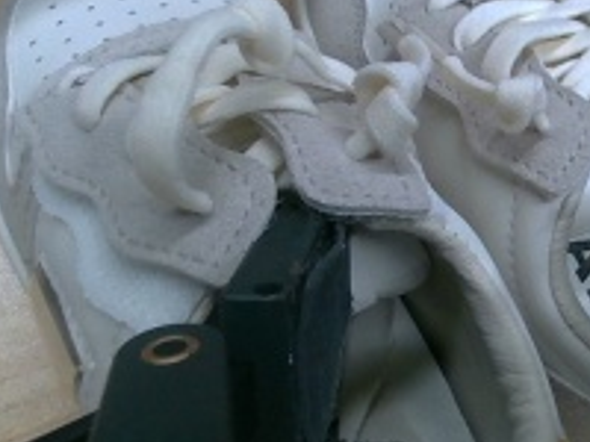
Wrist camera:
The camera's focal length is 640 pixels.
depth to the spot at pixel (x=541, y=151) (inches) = 3.5
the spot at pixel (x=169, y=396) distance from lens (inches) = 2.5
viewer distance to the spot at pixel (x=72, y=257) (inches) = 3.5
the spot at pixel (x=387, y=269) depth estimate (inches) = 3.6
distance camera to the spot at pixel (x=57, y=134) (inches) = 3.7
